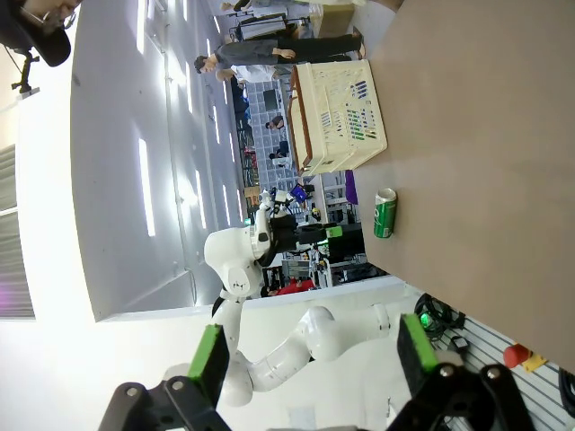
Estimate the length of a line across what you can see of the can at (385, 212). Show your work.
Actual size ≈ 13.3 cm
Edge pixels: (384, 238), (386, 189)
Size in pixels = √((386 - 384)² + (238 - 189)²) = 49 px
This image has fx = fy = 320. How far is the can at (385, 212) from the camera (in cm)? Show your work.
Depth = focal length · actual size / size in pixels = 320 · 13.3 / 49 = 86.9 cm
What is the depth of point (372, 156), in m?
0.91
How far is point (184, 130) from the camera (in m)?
4.18
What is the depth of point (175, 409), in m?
0.09
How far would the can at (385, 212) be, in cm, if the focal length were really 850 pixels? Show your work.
Depth = focal length · actual size / size in pixels = 850 · 13.3 / 49 = 230.7 cm
